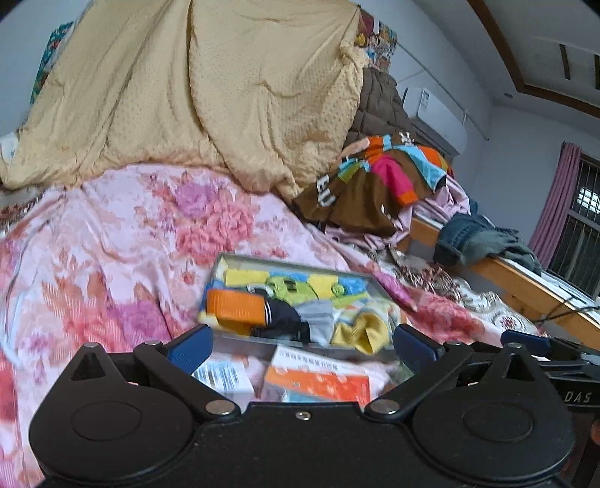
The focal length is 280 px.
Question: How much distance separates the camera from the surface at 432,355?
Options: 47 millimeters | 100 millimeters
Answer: 100 millimeters

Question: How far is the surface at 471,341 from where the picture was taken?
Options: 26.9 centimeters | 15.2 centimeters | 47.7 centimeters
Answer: 47.7 centimeters

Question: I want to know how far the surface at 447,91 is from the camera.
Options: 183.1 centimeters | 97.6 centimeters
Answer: 183.1 centimeters

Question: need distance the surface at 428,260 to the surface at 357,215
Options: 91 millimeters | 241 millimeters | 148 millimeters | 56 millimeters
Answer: 241 millimeters

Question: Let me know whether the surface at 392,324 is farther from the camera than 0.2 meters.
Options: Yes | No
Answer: Yes

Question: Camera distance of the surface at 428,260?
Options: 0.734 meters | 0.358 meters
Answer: 0.734 meters

